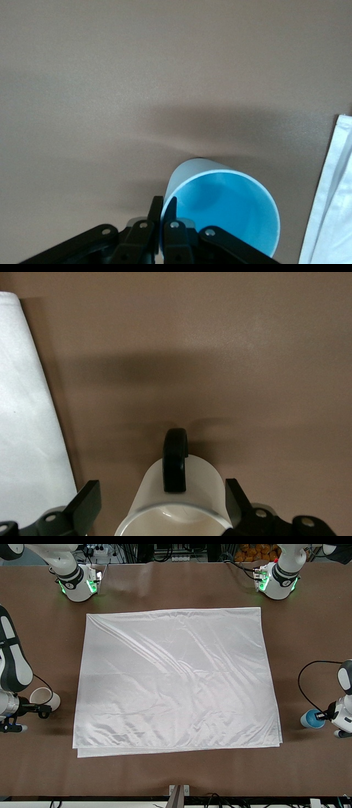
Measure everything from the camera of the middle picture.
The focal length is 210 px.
Q1. Measure the black loop handle at (176, 460) for me, longest side.
A1. approx. 0.050 metres

Q2. The black loop handle at (176, 460) — how wide is it in reality?
A2. approx. 0.015 metres

Q3. Depth reading at the black loop handle at (176, 460)?
A3. approx. 0.149 metres

